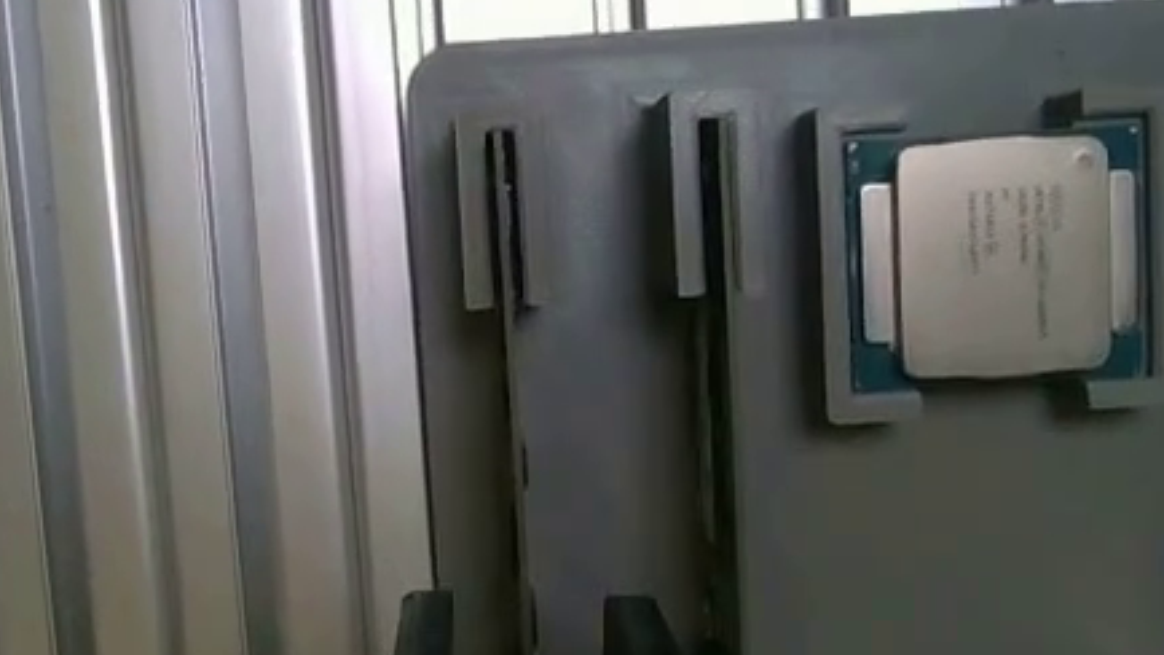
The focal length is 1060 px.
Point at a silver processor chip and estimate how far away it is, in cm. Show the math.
Position in the image: (1007, 213)
Edge pixels: (1000, 138), (1007, 376)
Apparent size = sqrt((1007 - 1000)**2 + (376 - 138)**2) = 238 px
Actual size ~ 4.2 cm
Depth = focal length * actual size / apparent size = 1060 * 4.2 / 238 = 18.7 cm
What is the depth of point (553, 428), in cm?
20.5
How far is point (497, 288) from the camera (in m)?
0.19
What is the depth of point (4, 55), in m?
0.21
